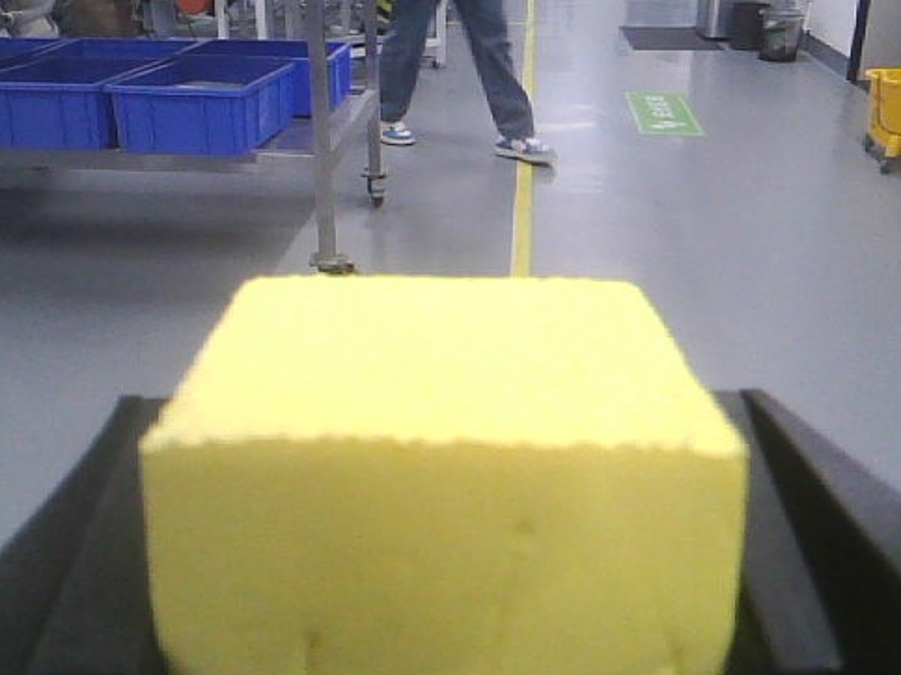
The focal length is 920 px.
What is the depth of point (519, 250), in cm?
263.1
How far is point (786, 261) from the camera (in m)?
2.543
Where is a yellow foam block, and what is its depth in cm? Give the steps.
Position in the image: (443, 480)
Opposite edges: (142, 479), (747, 479)
Size in pixels = 747 − 142 = 605 px
True size ≈ 4.8 cm
Distance = focal length × true size ÷ size in pixels = 920 × 4.8 ÷ 605 = 7.3 cm
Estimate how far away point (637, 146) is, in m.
3.522
